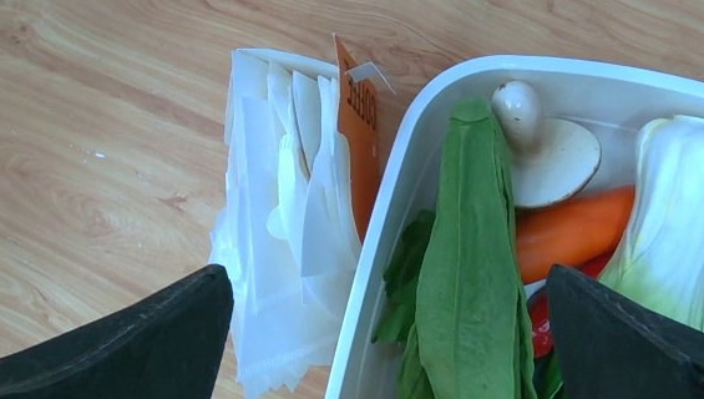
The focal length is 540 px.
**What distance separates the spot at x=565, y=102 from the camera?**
The camera sees the spot at x=565, y=102 at a depth of 13.0 in.

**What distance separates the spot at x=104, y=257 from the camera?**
The camera sees the spot at x=104, y=257 at a depth of 17.2 in.

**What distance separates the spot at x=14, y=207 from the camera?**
The camera sees the spot at x=14, y=207 at a depth of 17.9 in.

